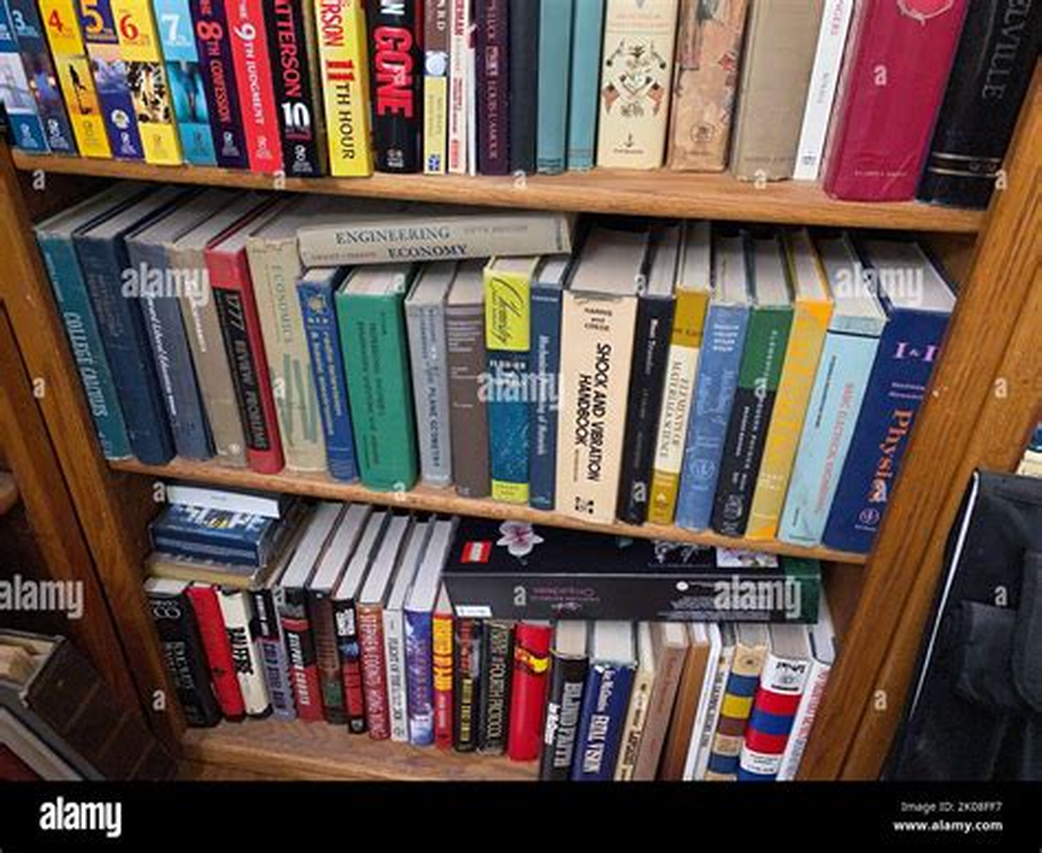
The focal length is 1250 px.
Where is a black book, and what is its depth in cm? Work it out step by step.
Location: (649, 374)
Edges: (629, 522), (667, 227)
Span in pixels = √((667 − 629)² + (522 − 227)²) = 297 px
Actual span ≈ 27.3 cm
Depth = focal length × actual span ÷ span in pixels = 1250 × 27.3 ÷ 297 = 114.9 cm
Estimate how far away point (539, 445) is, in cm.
120.7
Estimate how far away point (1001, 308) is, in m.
1.023
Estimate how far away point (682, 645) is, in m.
1.302
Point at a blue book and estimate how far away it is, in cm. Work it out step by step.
Location: (889, 388)
Edges: (854, 550), (919, 249)
Span in pixels = √((919 − 854)² + (550 − 249)²) = 308 px
Actual span ≈ 27.4 cm
Depth = focal length × actual span ÷ span in pixels = 1250 × 27.4 ÷ 308 = 111.2 cm
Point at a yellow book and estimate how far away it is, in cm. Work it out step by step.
Location: (792, 383)
Edges: (766, 537), (805, 231)
Span in pixels = √((805 − 766)² + (537 − 231)²) = 308 px
Actual span ≈ 27.7 cm
Depth = focal length × actual span ÷ span in pixels = 1250 × 27.7 ÷ 308 = 112.4 cm
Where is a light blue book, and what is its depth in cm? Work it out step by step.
Location: (834, 394)
Edges: (803, 544), (847, 238)
Span in pixels = √((847 − 803)² + (544 − 238)²) = 309 px
Actual span ≈ 27.7 cm
Depth = focal length × actual span ÷ span in pixels = 1250 × 27.7 ÷ 309 = 112.1 cm
